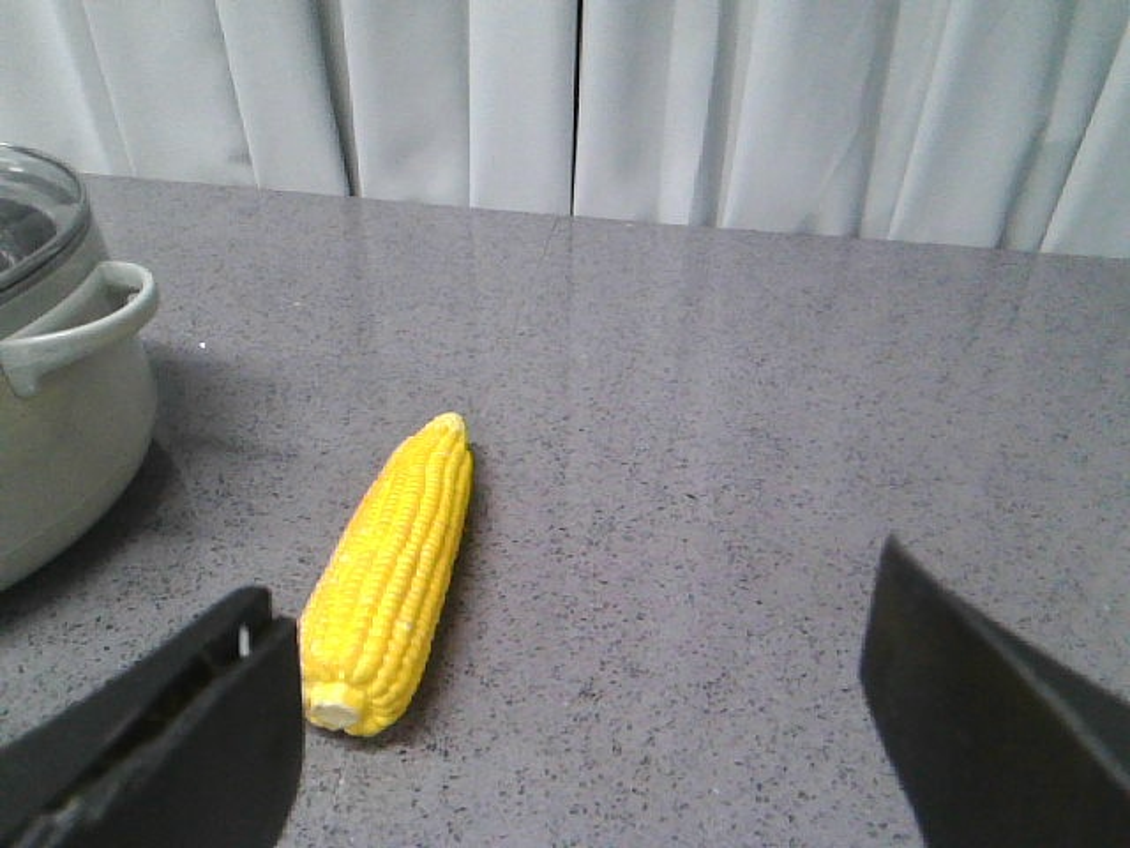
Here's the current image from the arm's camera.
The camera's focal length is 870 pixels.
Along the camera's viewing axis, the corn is 31.8 cm out.
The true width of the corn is 4.7 cm.
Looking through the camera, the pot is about 36.2 cm away.
